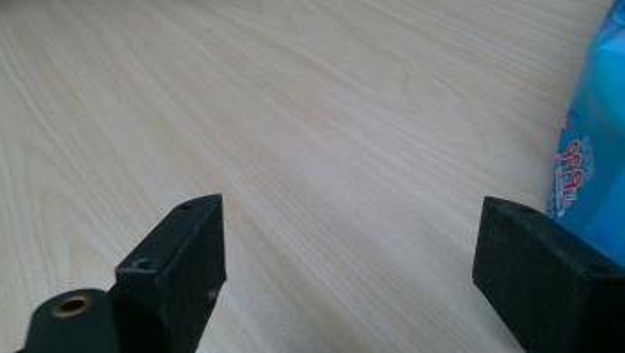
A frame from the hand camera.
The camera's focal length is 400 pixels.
[INFO] camera range to point 398,22: 9.8 inches
[INFO] lens-to-point 389,117 distance: 7.8 inches
[INFO] depth gap point 463,37 vs point 161,264: 6.5 inches
[INFO] range point 463,37 to point 133,241: 8.2 inches
[INFO] camera-to-point 133,241 distance: 6.6 inches
[INFO] distance camera to point 243,312: 5.6 inches
[INFO] distance from camera to point 314,346: 5.2 inches
